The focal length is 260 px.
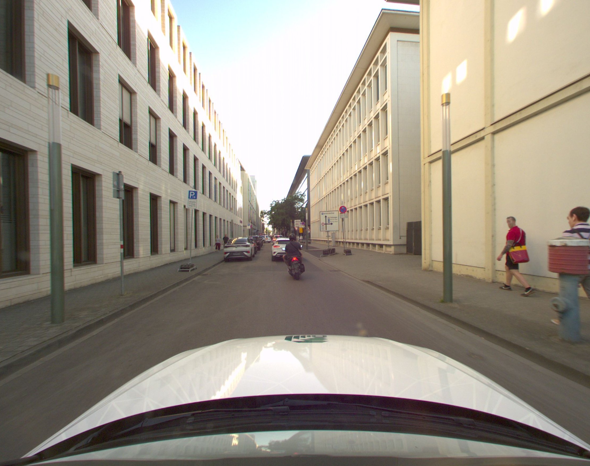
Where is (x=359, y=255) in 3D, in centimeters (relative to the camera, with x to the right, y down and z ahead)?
(448, 155, 1768)

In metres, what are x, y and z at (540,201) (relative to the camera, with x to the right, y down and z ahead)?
(5.64, -0.71, 5.73)

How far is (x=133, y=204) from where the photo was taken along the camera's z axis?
11.4 metres

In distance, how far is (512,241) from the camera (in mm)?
5699

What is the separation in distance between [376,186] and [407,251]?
225 inches

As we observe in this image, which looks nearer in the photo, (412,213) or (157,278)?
(157,278)

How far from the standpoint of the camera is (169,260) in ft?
48.1

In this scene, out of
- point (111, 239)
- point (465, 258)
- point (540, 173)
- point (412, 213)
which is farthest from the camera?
point (412, 213)

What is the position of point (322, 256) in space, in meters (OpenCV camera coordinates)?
(1.99, 1.68, 18.29)

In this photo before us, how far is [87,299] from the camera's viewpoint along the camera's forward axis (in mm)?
6593

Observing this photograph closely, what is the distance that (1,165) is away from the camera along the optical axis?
5.97m

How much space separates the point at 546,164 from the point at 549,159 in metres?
0.12

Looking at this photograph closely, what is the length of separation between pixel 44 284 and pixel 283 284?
6.30m

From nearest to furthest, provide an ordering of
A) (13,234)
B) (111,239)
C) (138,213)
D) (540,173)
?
1. (540,173)
2. (13,234)
3. (111,239)
4. (138,213)

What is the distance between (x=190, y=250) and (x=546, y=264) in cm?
1858

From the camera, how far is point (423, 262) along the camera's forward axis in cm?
1002

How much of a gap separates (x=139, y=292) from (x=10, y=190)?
380 centimetres

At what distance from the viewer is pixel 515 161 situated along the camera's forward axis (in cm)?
633

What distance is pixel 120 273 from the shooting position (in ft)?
32.8

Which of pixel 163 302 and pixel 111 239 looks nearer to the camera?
pixel 163 302

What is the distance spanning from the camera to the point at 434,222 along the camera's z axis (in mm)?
9427

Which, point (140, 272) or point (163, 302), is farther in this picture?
point (140, 272)

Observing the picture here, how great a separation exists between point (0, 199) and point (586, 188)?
1234cm
